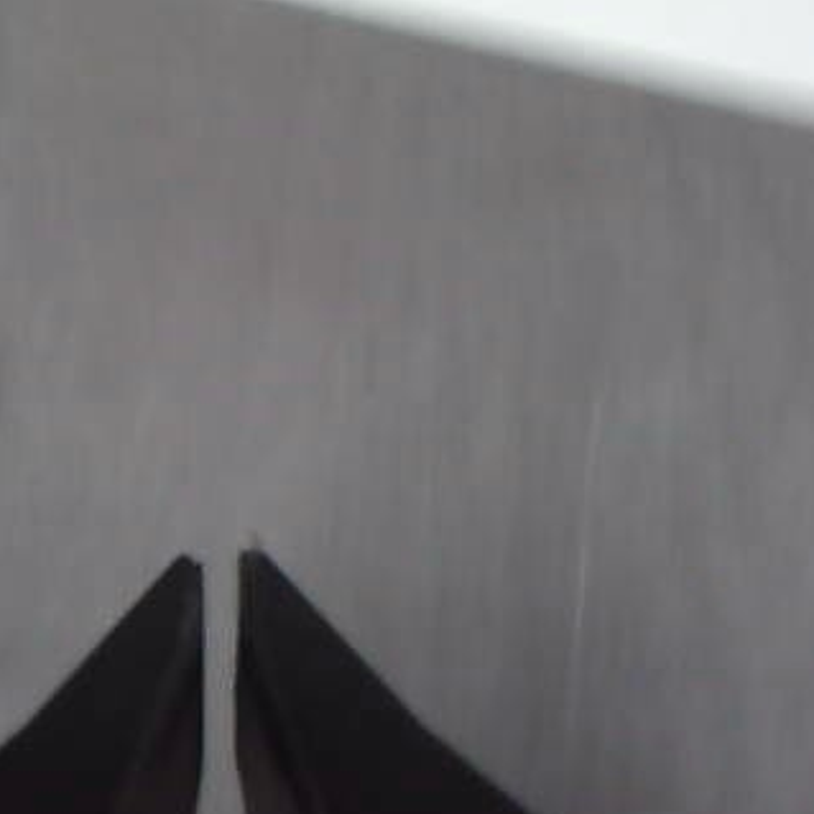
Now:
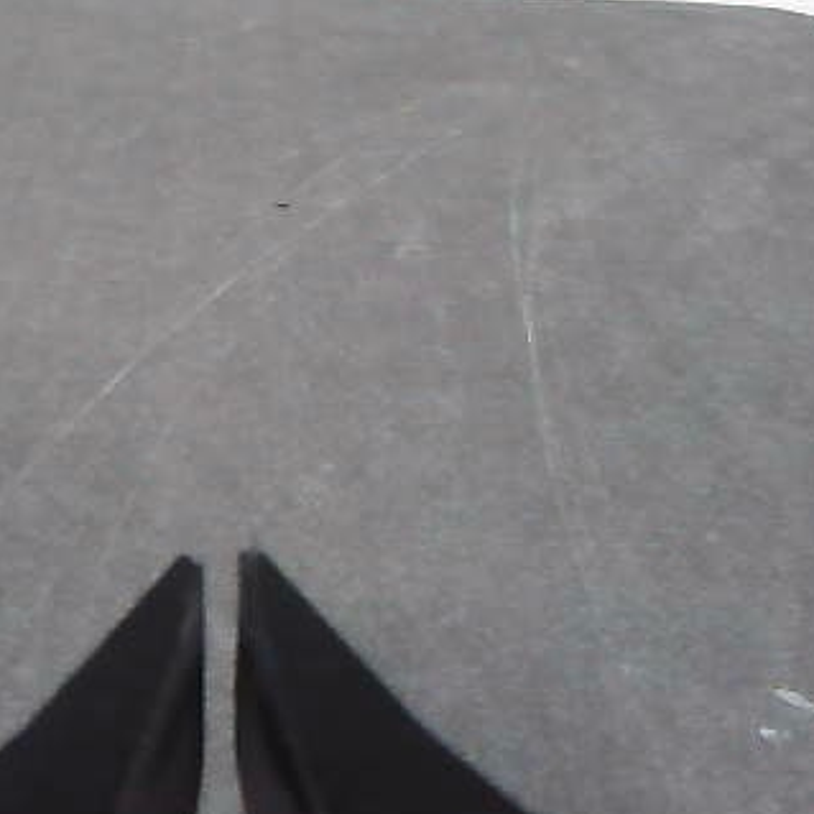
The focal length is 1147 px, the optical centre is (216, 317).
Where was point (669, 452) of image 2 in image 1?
[689, 771]
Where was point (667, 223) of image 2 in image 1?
[755, 442]
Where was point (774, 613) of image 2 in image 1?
out of view
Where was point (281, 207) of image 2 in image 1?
[371, 357]
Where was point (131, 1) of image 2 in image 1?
[264, 10]
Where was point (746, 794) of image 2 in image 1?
out of view
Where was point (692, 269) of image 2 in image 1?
[766, 514]
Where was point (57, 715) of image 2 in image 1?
on the gripper
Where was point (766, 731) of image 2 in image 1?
out of view
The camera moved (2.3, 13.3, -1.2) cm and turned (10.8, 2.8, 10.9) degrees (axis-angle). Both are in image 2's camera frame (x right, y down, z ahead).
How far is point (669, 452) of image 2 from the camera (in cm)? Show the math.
Same point in image 1: (689, 771)
Lens distortion: small
Without the rotation = (689, 771) rotated by (-10.8, -2.8, -10.9) degrees = (767, 926)
Disparity in y = 926 − 452 = 474 px
Pixels from centre = 926 − 317 = 609 px
Depth = (focal length × move down − pixels from centre × move ahead) ÷ disparity = (1147 × 13.3 − 609 × (-1.2)) ÷ 474 = (15255.1 − (-730.8)) ÷ 474 = 15985.9 ÷ 474 = 33.7 cm
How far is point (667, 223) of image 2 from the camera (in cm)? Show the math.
Same point in image 1: (755, 442)
Lens distortion: small
Without the rotation = (755, 442) rotated by (-10.8, -2.8, -10.9) degrees = (738, 559)
Disparity in y = 559 − 223 = 336 px
Pixels from centre = 559 − 317 = 242 px
Depth = (focal length × move down − pixels from centre × move ahead) ÷ disparity = (1147 × 13.3 − 242 × (-1.2)) ÷ 336 = (15255.1 − (-290.4)) ÷ 336 = 15545.5 ÷ 336 = 46.3 cm
